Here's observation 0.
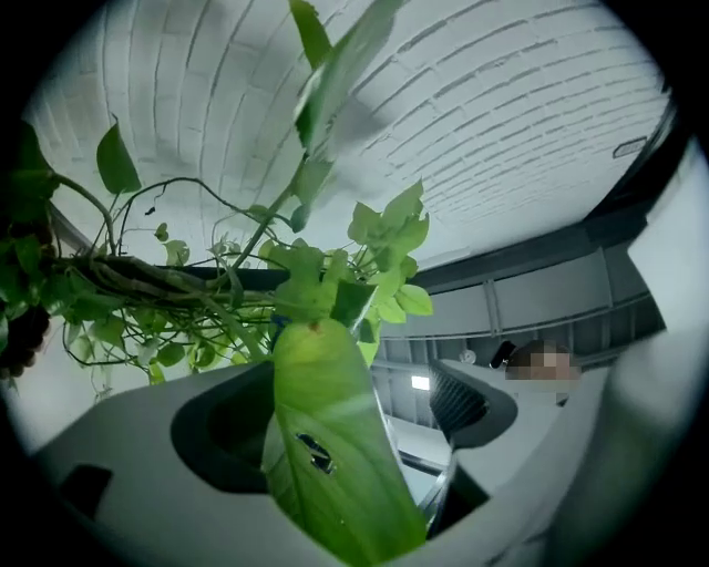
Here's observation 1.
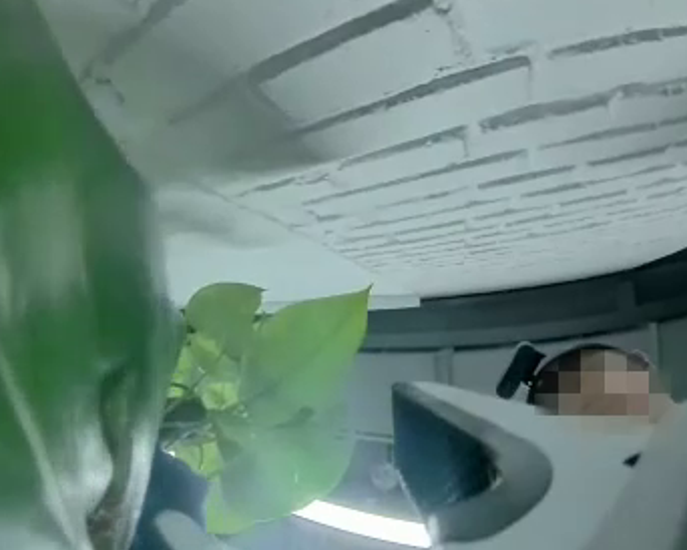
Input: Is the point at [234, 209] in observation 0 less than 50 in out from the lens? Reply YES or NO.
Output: YES.
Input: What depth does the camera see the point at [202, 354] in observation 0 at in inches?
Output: 10.7 in.
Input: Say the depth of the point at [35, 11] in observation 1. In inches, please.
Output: 2.5 in.
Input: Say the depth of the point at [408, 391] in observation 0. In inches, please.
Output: 105.9 in.
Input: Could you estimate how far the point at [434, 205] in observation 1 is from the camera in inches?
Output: 16.6 in.
